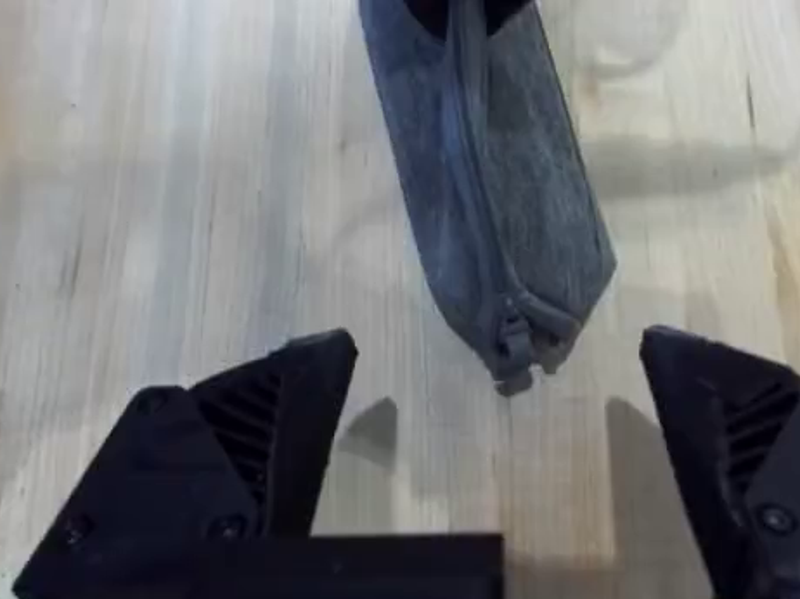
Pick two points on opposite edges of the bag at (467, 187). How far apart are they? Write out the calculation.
Physical size: about 7.9 cm
Edges: (406, 206), (580, 152)
Apparent size = sqrt((580 - 406)^2 + (206 - 152)^2) = 182 px
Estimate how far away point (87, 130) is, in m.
0.318
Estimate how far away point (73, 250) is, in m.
0.303
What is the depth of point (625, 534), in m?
0.277
